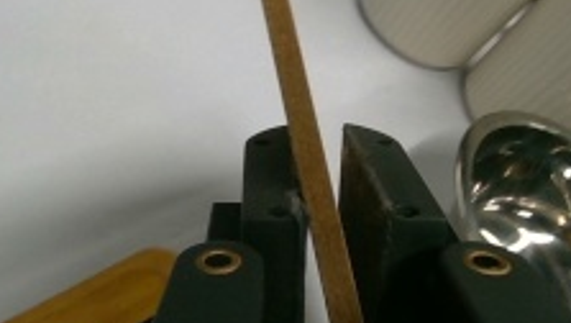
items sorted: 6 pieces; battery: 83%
### Relative to the camera, is the spot at pixel 326,78 nearer than the point at 308,165?
no

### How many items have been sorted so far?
So far, 6 pieces have been sorted.

### Need depth of the spot at pixel 439,157 from the camera. (Unit: cm) No need to be exact. Spell it out.
thirty centimetres

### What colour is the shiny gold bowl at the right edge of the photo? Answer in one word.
Silver

### So how far away from us is the spot at pixel 203,231 in this picture, in cm? No need to be exact. Spell it out.
twenty-one centimetres

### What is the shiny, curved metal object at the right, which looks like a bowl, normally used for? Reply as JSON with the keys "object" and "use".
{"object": "metal bowl", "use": "holding or mixing food"}

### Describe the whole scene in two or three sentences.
Two black gripper fingers reach in from the bottom over a plain white surface, with a thin brown strip running between them. A shiny metal bowl-like object sits at the right, below two pale, ribbed objects in the top corner. Part of a yellowish-brown object with a rounded end shows at the bottom left.

### which one is more distant the spot at pixel 52,124 or the spot at pixel 423,201
the spot at pixel 52,124

